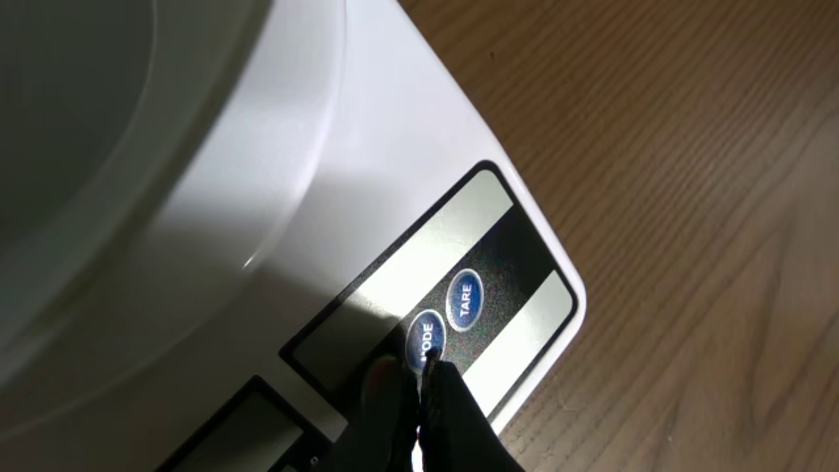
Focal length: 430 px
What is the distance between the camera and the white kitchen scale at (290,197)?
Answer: 85mm
